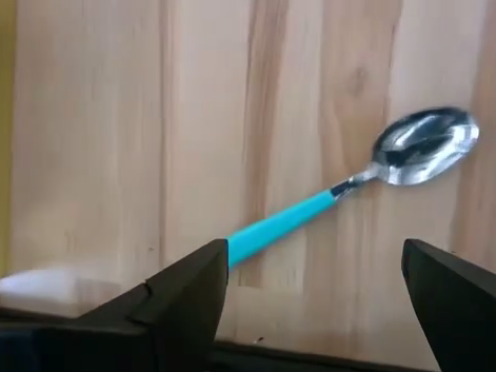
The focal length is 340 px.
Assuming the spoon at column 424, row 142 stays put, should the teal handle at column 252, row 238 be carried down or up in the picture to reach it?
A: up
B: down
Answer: A
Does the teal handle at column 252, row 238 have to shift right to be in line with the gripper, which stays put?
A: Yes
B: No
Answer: A
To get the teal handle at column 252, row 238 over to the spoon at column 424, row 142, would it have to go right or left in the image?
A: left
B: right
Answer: B
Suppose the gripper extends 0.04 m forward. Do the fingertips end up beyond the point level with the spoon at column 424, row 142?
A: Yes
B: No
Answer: B
